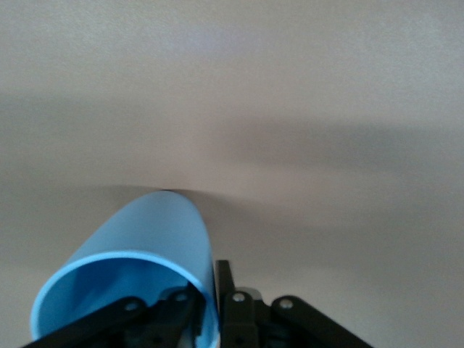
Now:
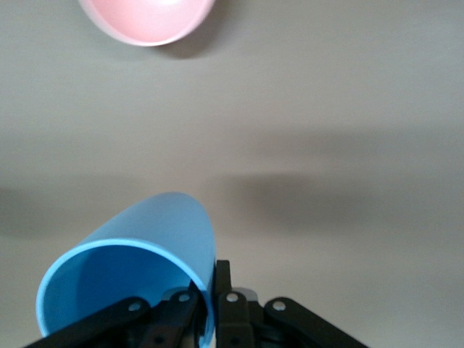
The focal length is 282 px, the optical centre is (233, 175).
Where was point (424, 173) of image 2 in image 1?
[187, 168]
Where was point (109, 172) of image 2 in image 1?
out of view
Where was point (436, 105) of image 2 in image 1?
[190, 43]
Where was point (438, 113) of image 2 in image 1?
[195, 59]
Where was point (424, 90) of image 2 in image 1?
[163, 10]
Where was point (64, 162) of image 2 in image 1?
out of view
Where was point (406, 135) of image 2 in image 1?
[145, 96]
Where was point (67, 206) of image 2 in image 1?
out of view
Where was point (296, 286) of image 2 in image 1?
[22, 328]
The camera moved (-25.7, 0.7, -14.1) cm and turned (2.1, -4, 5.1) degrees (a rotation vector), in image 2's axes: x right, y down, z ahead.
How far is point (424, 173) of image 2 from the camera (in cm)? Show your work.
Same point in image 1: (187, 168)
Lens distortion: small
Without the rotation = (187, 168) rotated by (-2.1, 4, -5.1) degrees = (207, 182)
Parallax in x = 207 - 424 = -217 px
Pixels from centre = 207 - 233 = -26 px
Depth = (focal length · move right - pixels from centre · move ahead) / parallax = (282 · (-25.7) - (-26) · (-14.1)) / (-217) = (-7247.4 - 366.6) / (-217) = -7614 / (-217) = 35.1 cm
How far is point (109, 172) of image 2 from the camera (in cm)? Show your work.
Same point in image 1: out of view, so can't triangulate
Depth ≈ 36.7 cm
